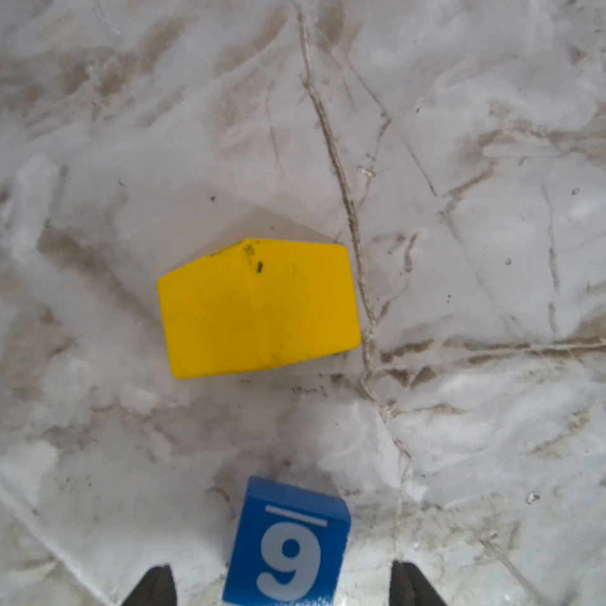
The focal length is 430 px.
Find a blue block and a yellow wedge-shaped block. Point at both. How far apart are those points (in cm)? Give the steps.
Blue block: pixel (291, 537), depth ≈ 11.6 cm
Yellow wedge-shaped block: pixel (258, 306), depth ≈ 10.1 cm
Offset across the image ≈ 5.8 cm
Depth offset = 11.6 - 10.1 = 1.5 cm
Distance = sqrt(offset across the image^2 + depth offset^2) = sqrt(5.8^2 + 1.5^2) = 6.0 cm
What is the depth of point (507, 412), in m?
0.133
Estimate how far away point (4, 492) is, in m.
0.129
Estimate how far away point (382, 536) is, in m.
0.132
